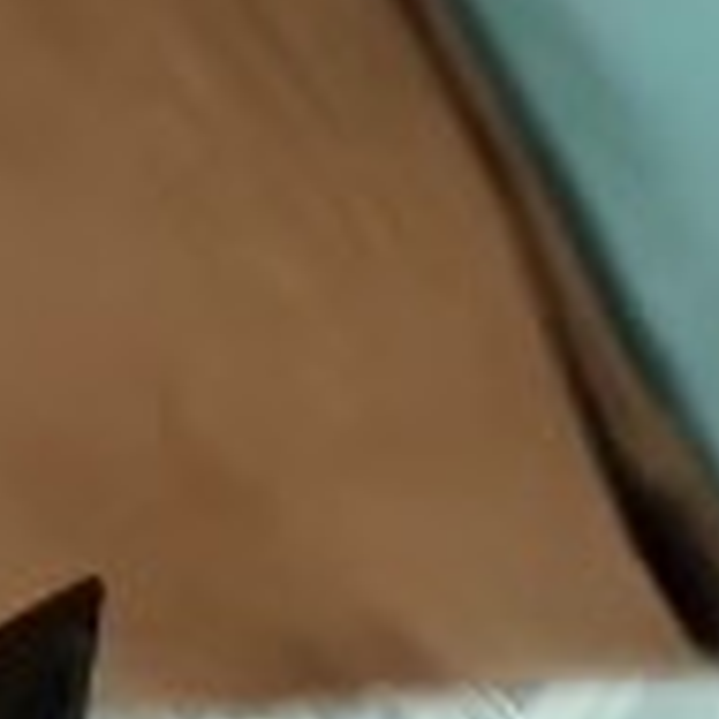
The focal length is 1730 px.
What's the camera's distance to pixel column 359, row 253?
0.194 meters
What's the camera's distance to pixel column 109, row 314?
0.225 meters
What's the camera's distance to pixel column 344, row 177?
0.188 meters
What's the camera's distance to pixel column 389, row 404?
0.206 meters
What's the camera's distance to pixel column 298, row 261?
0.200 meters
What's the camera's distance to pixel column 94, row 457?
0.248 meters
